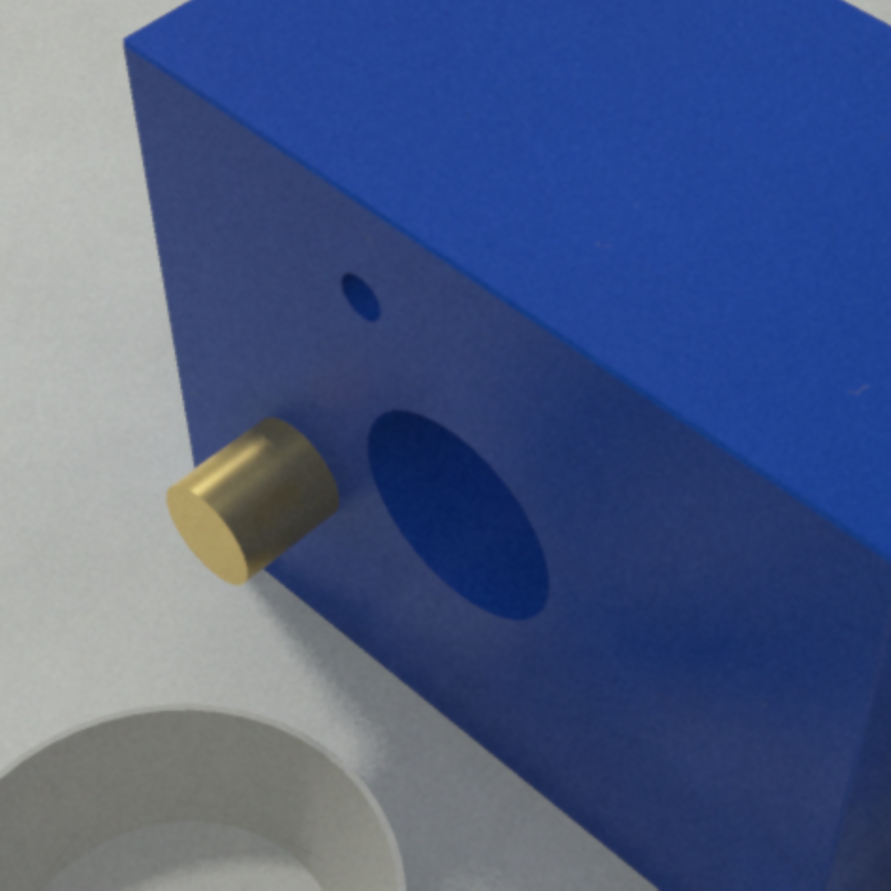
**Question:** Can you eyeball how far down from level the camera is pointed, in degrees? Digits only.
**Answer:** 49

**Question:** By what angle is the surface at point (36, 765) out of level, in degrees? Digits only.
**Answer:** 63

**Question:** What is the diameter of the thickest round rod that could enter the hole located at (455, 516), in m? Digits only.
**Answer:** 0.03

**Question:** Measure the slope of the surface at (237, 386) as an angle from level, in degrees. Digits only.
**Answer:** 90

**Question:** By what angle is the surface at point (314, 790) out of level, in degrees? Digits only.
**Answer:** 62

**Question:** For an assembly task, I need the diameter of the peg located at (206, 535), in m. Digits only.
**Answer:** 0.02

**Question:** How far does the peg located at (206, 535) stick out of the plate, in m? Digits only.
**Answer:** 0.02

